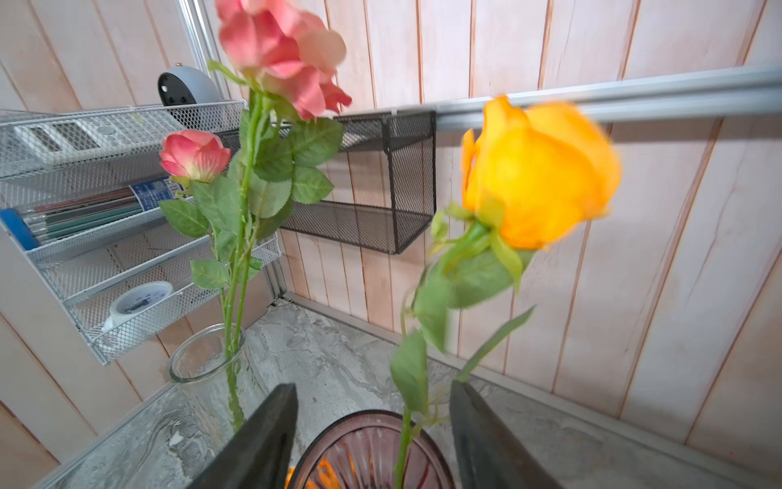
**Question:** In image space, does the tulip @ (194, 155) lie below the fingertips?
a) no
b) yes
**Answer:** a

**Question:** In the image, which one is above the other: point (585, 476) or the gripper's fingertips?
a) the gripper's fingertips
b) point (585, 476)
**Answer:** a

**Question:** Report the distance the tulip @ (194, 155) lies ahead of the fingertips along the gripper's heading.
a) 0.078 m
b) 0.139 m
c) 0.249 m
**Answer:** c

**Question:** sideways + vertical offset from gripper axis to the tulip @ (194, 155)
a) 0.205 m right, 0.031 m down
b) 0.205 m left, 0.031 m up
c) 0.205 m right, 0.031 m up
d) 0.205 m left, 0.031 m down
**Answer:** b

